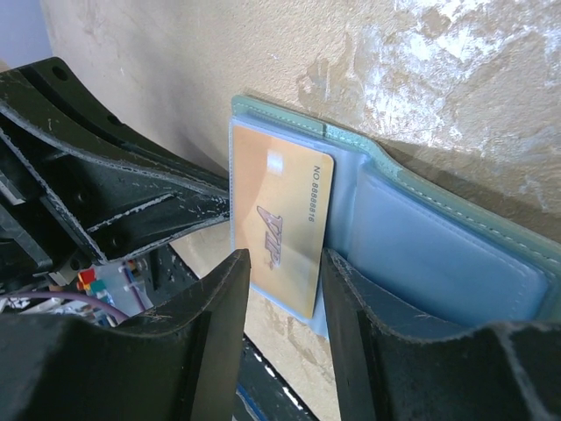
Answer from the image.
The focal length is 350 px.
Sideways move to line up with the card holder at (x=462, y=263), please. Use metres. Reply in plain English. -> Measured sideways from the fingers, the position of the card holder at (x=462, y=263) is 0.050 m right.
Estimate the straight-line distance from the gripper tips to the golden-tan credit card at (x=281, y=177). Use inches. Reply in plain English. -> From the end effector fingertips to the golden-tan credit card at (x=281, y=177) it is 1.3 in.
